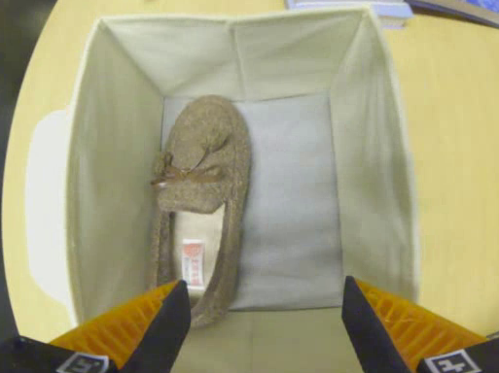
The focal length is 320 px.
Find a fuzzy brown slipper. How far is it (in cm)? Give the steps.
Location: (201, 172)
Endpoints: (157, 206), (242, 216)
Apparent size = sqrt((242 - 157)^2 + (216 - 206)^2) = 86 px
True size ≈ 7.5 cm
Depth = focal length * true size / apparent size = 320 * 7.5 / 86 = 27.9 cm
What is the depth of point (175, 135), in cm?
27.2
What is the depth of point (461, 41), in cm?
38.1
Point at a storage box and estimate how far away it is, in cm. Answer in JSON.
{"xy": [296, 63], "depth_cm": 25.0}
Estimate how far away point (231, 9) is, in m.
0.372
